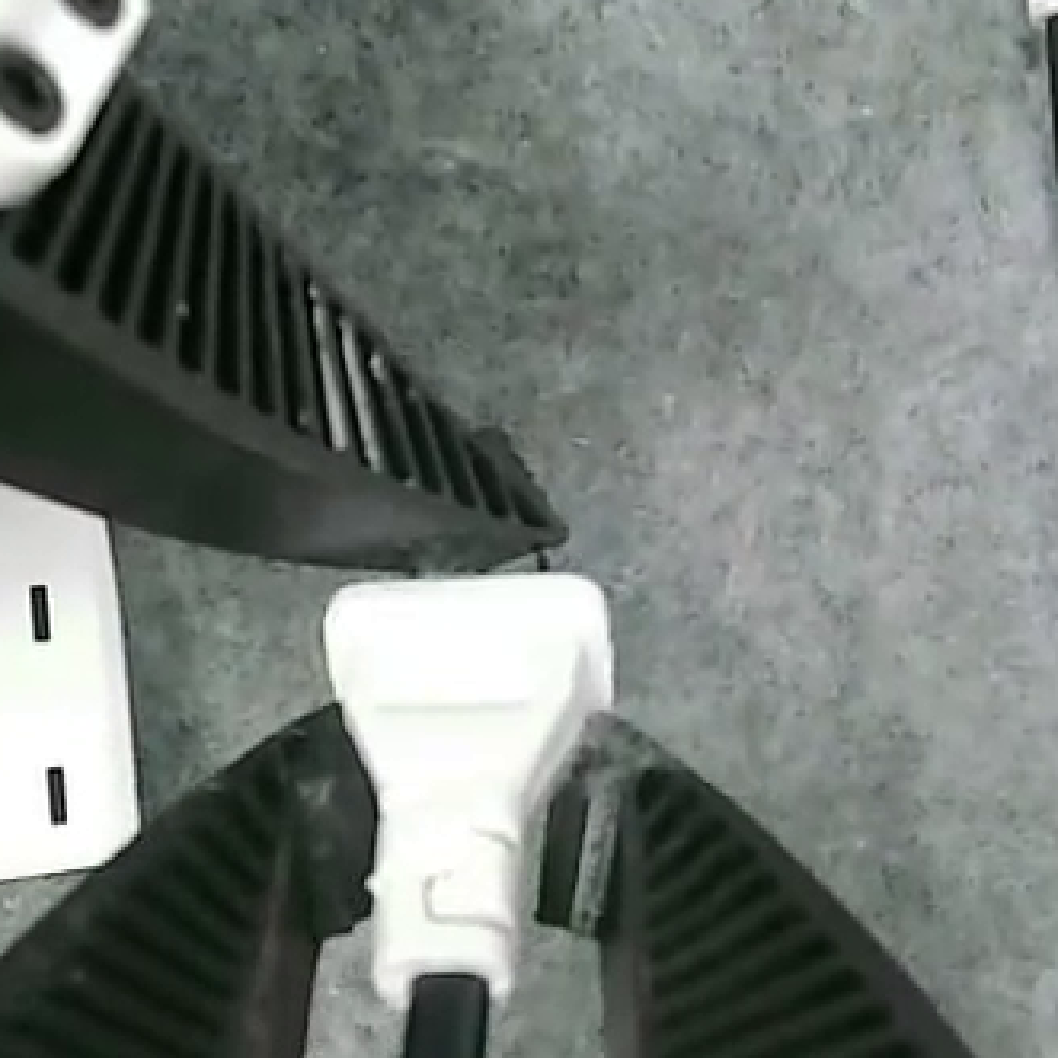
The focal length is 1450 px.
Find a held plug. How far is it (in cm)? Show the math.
Position in the image: (461, 704)
Edges: (463, 576), (489, 981)
Span in the image = sqrt((489 - 463)^2 + (981 - 576)^2) = 406 px
True span: about 3.4 cm
Distance from the camera = focal length * true span / span in the image = 1450 * 3.4 / 406 = 12.1 cm
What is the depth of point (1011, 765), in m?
0.239
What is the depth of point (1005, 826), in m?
0.238
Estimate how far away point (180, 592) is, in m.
0.206
